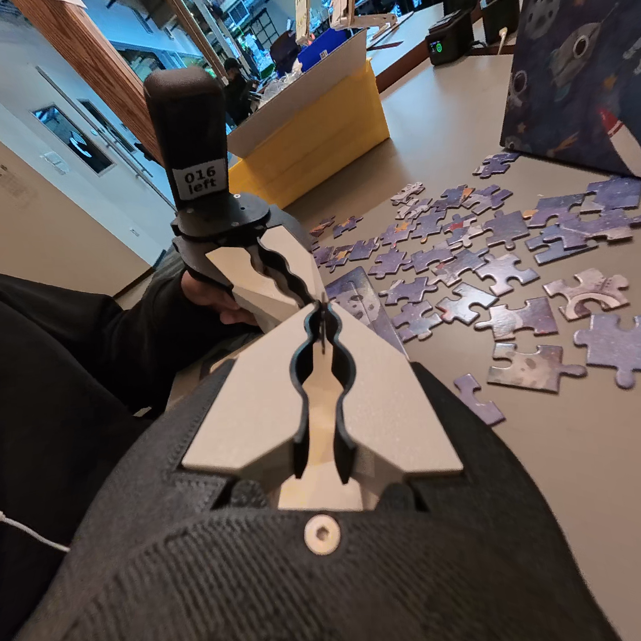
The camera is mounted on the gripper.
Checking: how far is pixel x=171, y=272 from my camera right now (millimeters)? 3467mm
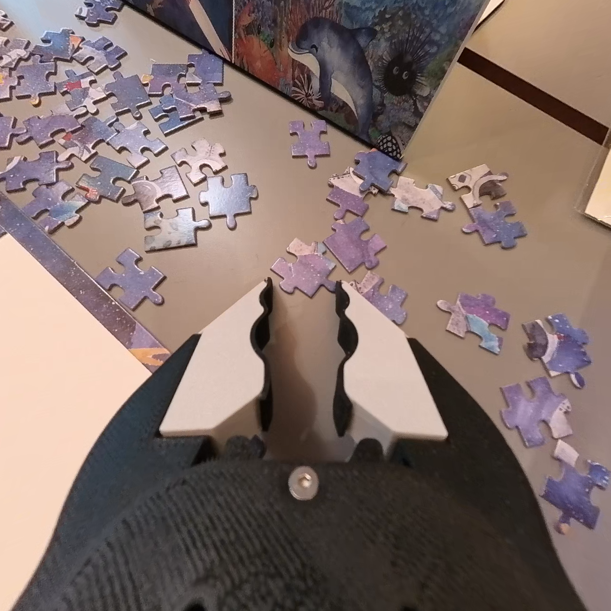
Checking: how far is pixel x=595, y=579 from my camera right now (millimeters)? 120mm
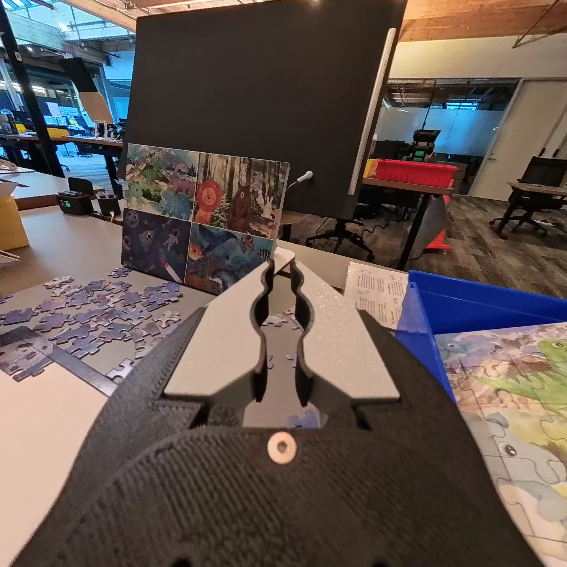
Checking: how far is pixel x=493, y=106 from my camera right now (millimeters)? 4980mm
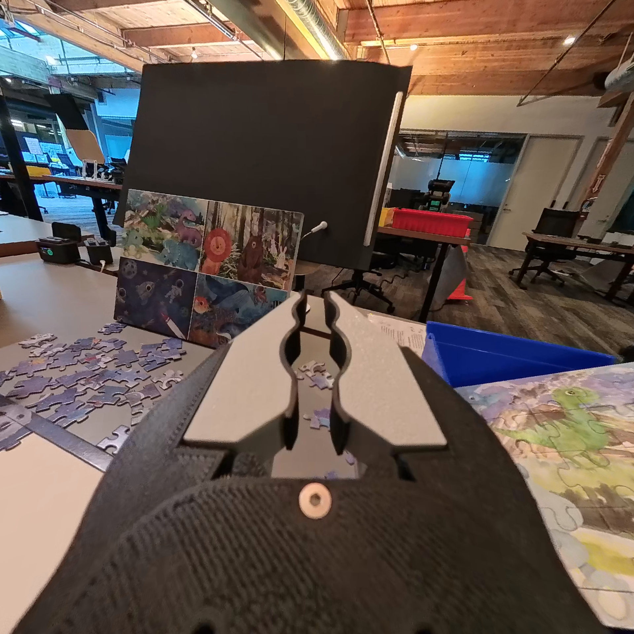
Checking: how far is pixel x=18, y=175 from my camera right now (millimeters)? 1239mm
